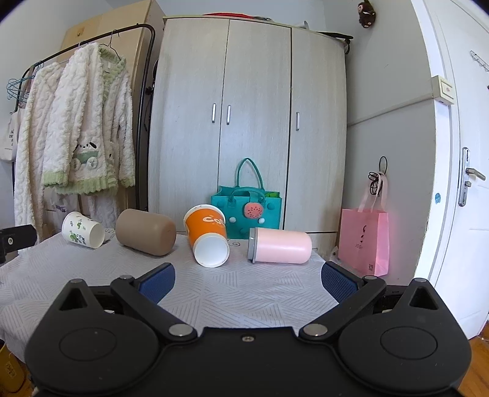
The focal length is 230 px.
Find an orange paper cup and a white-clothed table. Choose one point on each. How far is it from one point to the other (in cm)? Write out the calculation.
Orange paper cup: pixel (207, 234), depth: about 35.8 cm
White-clothed table: pixel (244, 293), depth: about 29.8 cm
Offset in the image plane: about 9.5 cm
Depth offset = 35.8 - 29.8 = 6.0 cm
Straight-line distance = sqrt(offset in the image plane^2 + depth offset^2) = sqrt(9.5^2 + 6.0^2) = 11.2 cm
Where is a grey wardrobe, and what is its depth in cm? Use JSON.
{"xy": [250, 122], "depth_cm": 105.6}
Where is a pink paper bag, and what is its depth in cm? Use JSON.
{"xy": [363, 241], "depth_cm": 87.4}
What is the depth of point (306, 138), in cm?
111.4
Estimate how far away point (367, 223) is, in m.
0.876
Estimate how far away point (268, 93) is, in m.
1.037
